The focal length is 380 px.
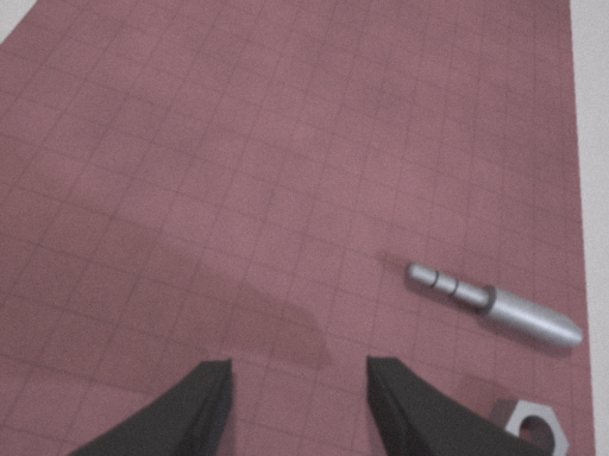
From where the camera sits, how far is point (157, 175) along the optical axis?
0.129m

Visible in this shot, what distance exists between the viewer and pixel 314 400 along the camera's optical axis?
0.374 feet

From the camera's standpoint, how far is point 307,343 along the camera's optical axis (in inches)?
4.71

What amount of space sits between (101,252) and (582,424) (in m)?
0.169

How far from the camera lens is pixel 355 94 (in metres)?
0.161

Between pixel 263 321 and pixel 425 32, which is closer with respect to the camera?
pixel 263 321

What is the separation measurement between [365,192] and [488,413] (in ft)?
0.280

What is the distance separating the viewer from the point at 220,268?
0.122m

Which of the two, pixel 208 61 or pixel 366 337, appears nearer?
pixel 366 337

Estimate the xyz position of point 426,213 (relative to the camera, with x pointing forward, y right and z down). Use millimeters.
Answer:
(148, 47, -6)

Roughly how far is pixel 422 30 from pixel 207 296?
0.162m

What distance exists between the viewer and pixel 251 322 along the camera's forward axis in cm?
11.8

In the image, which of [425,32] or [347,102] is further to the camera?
[425,32]

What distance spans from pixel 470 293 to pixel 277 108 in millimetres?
99

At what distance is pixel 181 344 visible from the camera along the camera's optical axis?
4.39 inches

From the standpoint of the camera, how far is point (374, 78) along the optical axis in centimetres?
16.7

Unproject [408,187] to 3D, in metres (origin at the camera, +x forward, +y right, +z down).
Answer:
(0.150, 0.041, -0.016)

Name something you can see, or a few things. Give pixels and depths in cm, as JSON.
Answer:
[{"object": "plug", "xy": [502, 308], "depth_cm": 12.7}, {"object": "nut", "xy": [535, 423], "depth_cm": 12.2}]
